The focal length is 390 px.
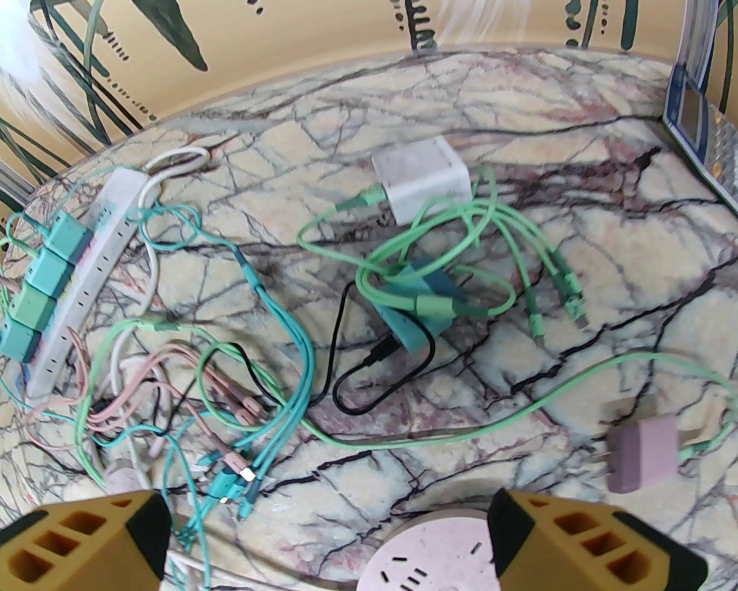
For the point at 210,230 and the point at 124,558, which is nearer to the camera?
the point at 124,558

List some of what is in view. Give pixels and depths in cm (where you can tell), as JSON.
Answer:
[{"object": "round pink socket", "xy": [426, 553], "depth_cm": 16.3}, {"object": "pink plug", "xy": [643, 453]}, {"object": "white adapter cube", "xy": [424, 179], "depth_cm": 23.5}]

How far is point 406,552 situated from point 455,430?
0.256 feet

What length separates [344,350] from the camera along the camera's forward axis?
0.251 metres

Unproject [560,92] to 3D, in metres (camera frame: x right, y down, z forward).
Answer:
(0.217, -0.197, 0.276)

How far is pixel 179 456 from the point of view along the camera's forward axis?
0.257 meters

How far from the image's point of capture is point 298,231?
297 mm

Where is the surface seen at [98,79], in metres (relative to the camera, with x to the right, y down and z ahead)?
(-0.326, -0.307, 0.391)

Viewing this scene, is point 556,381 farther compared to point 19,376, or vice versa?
point 19,376

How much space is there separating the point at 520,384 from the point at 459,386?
0.126 ft

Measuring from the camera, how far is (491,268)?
0.787ft

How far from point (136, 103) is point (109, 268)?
271mm

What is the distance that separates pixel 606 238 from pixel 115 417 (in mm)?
417

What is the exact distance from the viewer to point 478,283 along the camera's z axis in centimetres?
24.0

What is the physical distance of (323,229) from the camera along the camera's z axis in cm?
29.2

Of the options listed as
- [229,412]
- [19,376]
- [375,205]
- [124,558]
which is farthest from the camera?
[19,376]

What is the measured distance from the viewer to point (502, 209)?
0.250 metres

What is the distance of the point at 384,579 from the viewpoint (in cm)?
16.3
